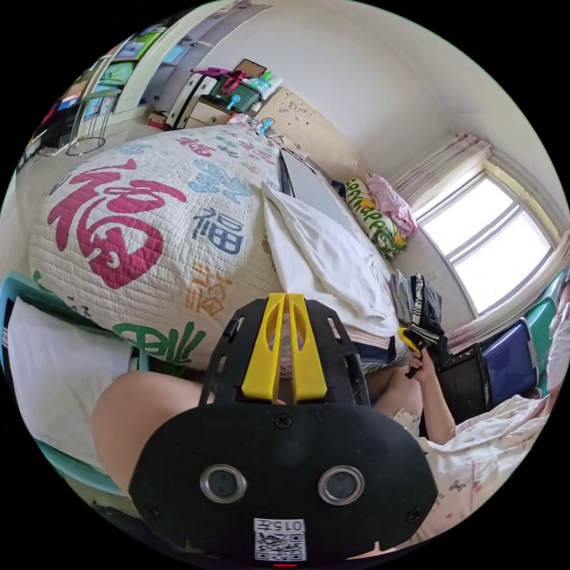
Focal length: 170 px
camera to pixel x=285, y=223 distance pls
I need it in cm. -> The camera is 47.5 cm from pixel x=285, y=223.
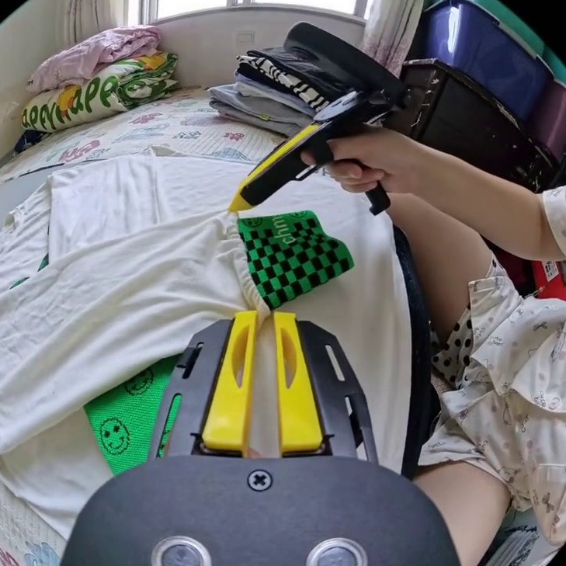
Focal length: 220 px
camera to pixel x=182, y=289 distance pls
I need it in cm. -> The camera is 21.9 cm from pixel x=182, y=289.
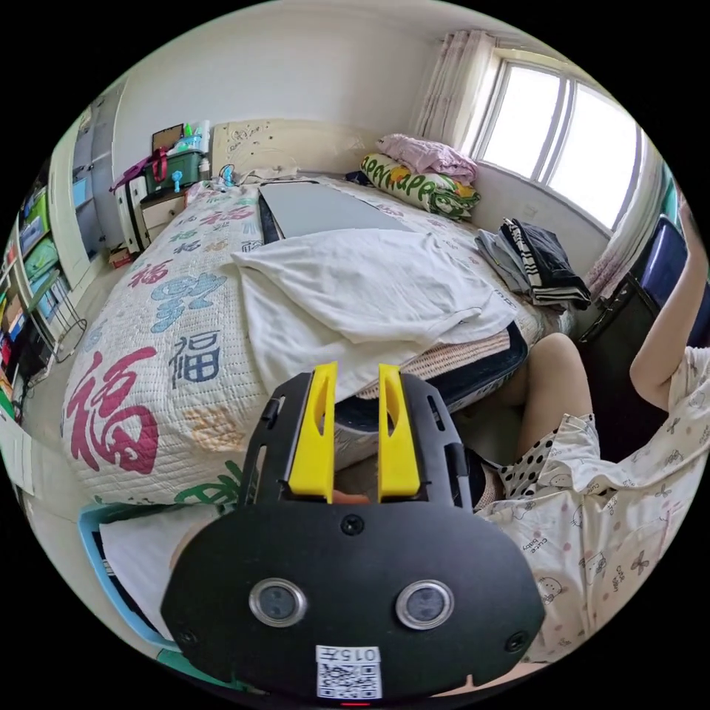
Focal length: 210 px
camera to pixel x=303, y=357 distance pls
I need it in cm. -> The camera is 30.4 cm from pixel x=303, y=357.
